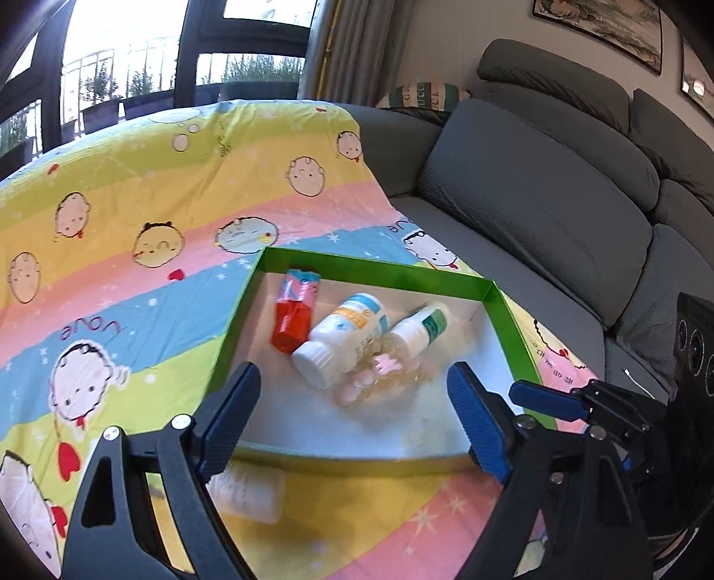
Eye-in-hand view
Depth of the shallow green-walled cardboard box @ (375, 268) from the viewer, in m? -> 0.297 m, roughly.
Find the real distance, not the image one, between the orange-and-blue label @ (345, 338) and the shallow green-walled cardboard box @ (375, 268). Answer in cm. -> ~9.3 cm
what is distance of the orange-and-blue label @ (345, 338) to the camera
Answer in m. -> Its depth is about 0.237 m.
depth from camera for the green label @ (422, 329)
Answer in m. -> 0.275 m or so.
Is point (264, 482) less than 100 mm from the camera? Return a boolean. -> False
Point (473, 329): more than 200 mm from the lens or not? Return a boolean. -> True
